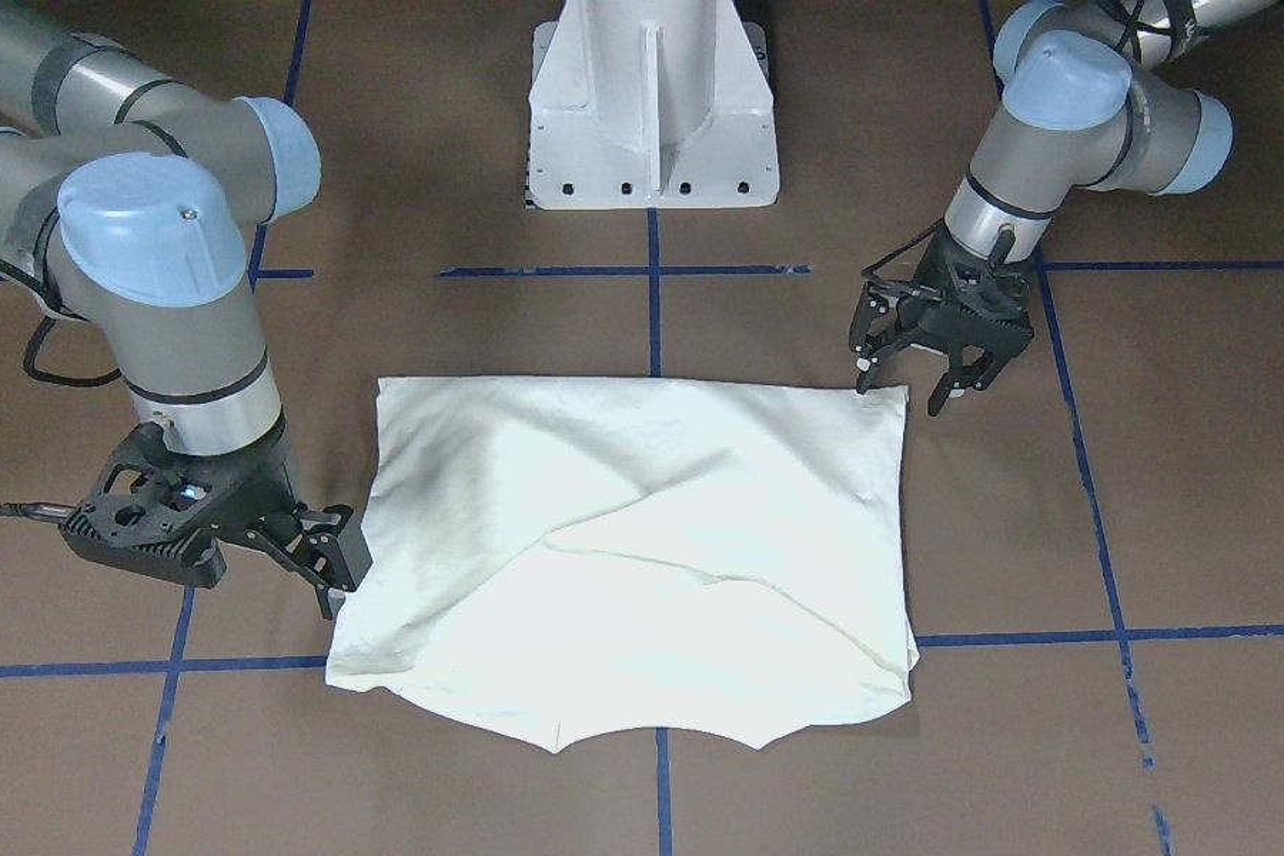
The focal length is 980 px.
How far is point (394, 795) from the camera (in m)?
0.778
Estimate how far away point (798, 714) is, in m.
0.806
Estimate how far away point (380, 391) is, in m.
0.913
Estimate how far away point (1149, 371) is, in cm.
97.2
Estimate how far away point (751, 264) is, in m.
1.010
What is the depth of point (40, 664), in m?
0.807
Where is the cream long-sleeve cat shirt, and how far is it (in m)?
(558, 562), 0.831 m
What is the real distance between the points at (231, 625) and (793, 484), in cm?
49.1
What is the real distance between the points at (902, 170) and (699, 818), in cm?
71.3
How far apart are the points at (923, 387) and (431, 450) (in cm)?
46.7
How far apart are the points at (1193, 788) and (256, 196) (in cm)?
82.2
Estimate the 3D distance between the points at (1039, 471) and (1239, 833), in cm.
34.6
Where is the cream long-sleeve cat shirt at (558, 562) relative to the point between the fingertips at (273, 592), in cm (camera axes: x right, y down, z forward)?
18.7, -1.7, 11.7
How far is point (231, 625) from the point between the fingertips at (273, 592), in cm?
14.1
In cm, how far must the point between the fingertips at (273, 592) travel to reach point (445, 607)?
14.6
